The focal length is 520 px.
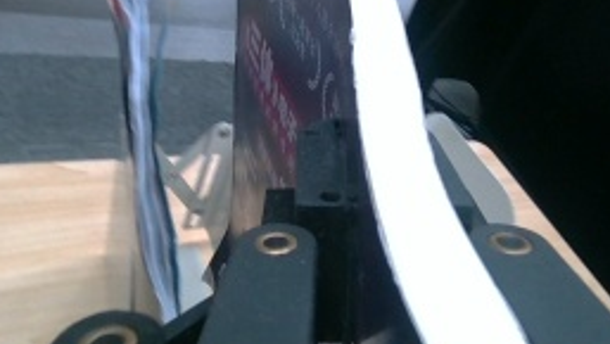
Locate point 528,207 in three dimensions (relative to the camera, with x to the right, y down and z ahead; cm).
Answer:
(31.7, 5.0, 73.4)

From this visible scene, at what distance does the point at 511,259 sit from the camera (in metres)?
0.070

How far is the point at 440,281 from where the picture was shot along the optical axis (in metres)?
0.061

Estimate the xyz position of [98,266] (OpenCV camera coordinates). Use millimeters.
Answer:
(-181, 83, 458)

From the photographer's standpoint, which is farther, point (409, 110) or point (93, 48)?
point (93, 48)

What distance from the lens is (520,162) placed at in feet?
5.601

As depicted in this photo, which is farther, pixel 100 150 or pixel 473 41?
pixel 473 41

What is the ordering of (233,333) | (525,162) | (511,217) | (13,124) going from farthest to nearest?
(525,162), (13,124), (511,217), (233,333)

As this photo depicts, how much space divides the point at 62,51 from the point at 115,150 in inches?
17.12

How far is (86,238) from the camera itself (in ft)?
1.547

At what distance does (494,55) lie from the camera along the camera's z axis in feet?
5.737

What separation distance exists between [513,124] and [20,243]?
5.321 feet

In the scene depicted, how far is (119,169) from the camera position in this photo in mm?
537

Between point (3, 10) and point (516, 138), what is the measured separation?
1728 mm

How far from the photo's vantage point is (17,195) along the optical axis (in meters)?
0.476

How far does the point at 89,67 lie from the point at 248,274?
1.655 metres

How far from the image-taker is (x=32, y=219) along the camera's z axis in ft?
1.527
